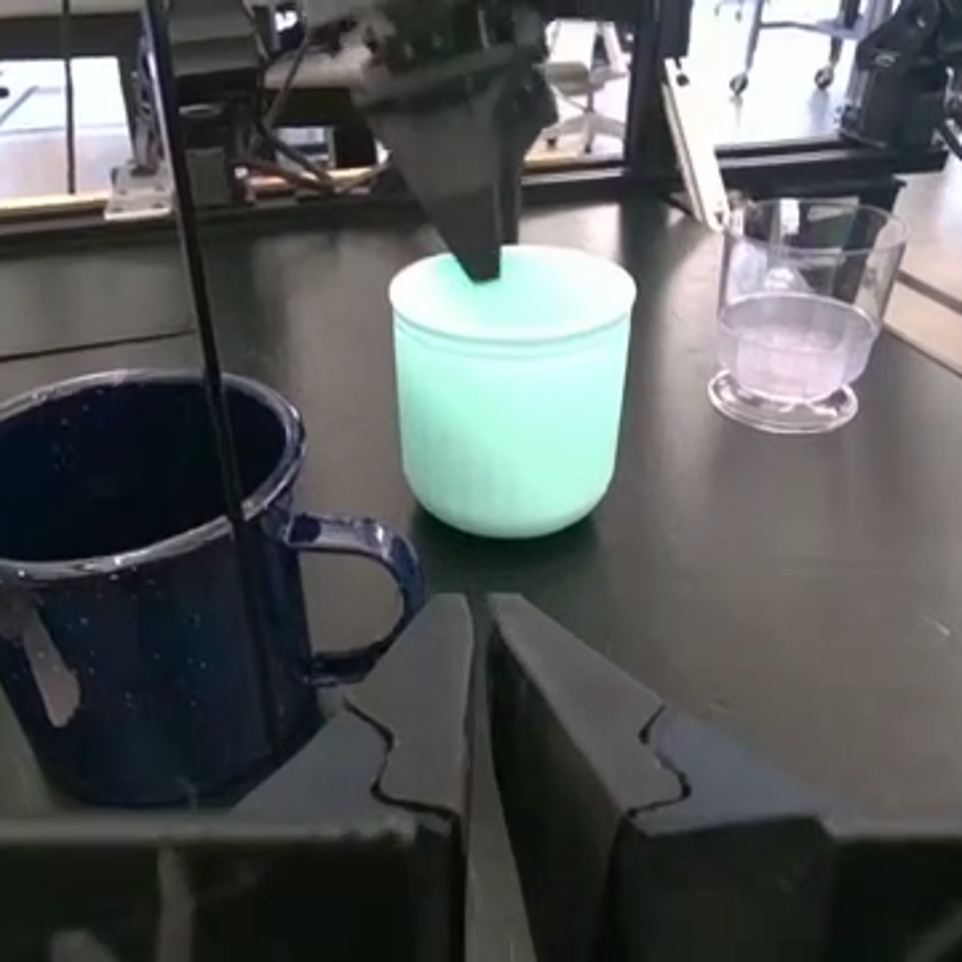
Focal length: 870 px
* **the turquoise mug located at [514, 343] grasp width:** 3 inches
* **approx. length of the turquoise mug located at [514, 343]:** 4 inches
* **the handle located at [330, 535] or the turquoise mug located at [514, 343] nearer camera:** the handle
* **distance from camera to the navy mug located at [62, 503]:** 11 inches
